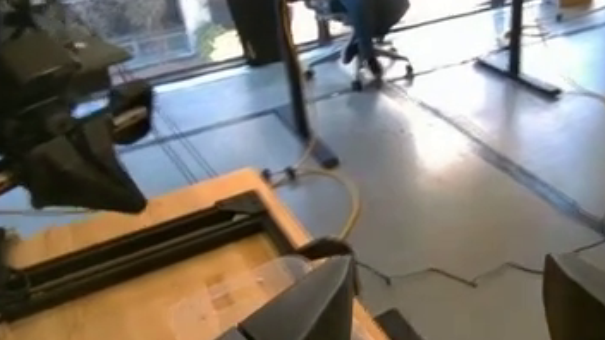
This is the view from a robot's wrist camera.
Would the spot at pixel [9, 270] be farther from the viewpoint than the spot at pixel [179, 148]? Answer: Nope.
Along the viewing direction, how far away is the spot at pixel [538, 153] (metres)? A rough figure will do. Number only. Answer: 2.5
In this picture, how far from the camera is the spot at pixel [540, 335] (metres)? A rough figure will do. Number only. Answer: 1.6
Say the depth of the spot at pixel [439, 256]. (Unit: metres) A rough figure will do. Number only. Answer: 2.0
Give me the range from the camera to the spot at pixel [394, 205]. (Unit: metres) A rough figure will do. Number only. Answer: 2.3
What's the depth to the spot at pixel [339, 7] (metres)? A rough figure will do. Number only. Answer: 3.3
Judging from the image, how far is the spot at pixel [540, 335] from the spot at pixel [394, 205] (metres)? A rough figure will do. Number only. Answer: 0.9
